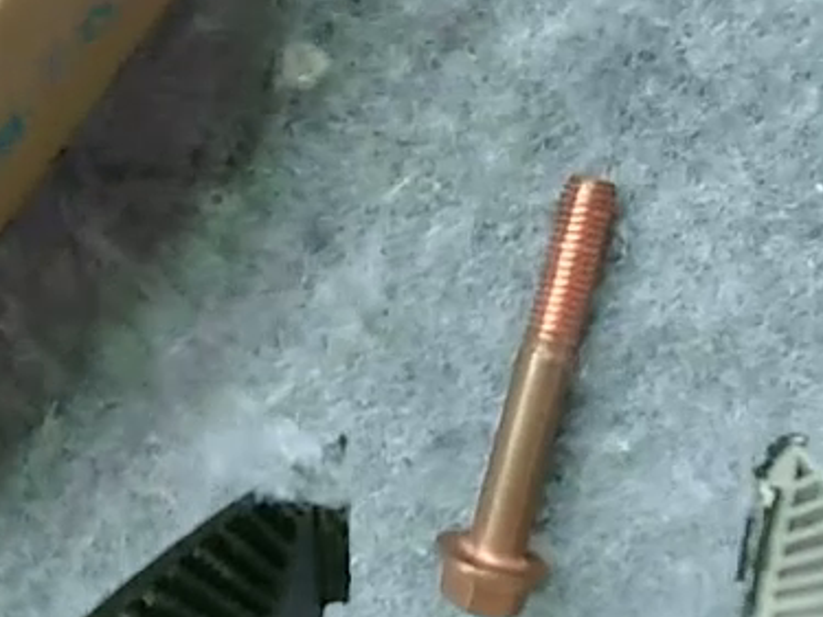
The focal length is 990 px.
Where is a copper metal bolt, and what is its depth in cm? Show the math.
Location: (530, 398)
Endpoints: (480, 615), (568, 180)
Apparent span = √((568 − 480)² + (615 − 180)²) = 444 px
Actual span ≈ 7.3 cm
Distance = focal length × actual span ÷ apparent span = 990 × 7.3 ÷ 444 = 16.3 cm
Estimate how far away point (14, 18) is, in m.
0.13
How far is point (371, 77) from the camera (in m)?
0.17
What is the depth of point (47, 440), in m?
0.18
